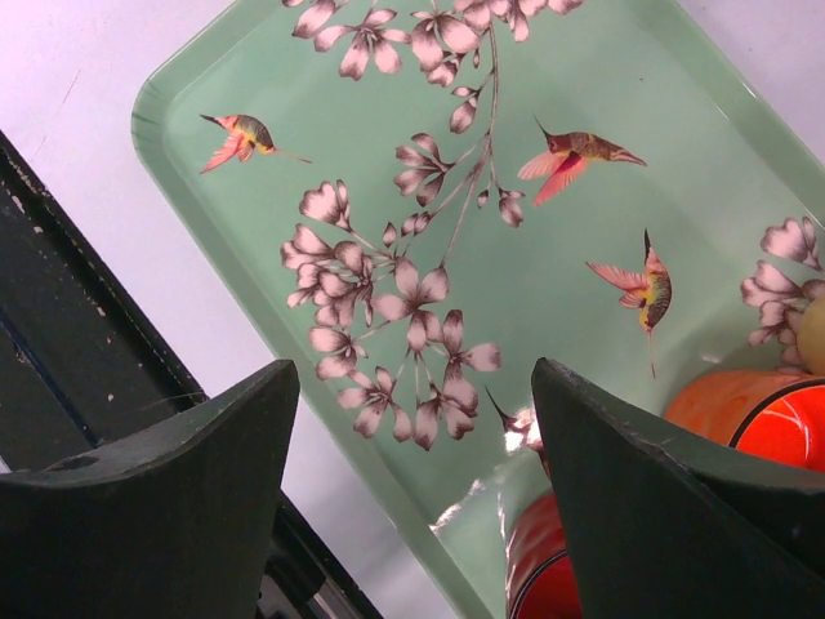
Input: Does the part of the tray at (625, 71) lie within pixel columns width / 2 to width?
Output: yes
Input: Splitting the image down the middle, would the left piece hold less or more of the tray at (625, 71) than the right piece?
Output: less
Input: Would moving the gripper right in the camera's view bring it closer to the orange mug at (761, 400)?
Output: yes
